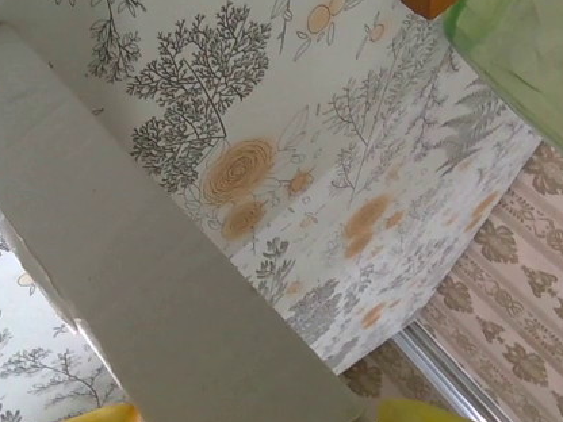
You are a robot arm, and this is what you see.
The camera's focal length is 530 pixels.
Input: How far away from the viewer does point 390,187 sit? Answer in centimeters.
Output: 38.7 centimetres
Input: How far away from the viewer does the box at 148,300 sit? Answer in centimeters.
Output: 9.7 centimetres
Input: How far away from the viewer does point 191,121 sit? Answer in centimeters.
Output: 20.4 centimetres
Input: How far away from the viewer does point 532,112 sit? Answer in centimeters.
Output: 24.2 centimetres
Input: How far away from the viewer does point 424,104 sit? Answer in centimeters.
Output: 32.7 centimetres
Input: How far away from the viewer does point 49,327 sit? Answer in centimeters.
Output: 24.1 centimetres
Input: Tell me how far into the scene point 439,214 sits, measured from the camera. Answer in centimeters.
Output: 52.2 centimetres
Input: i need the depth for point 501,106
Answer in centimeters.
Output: 41.4 centimetres
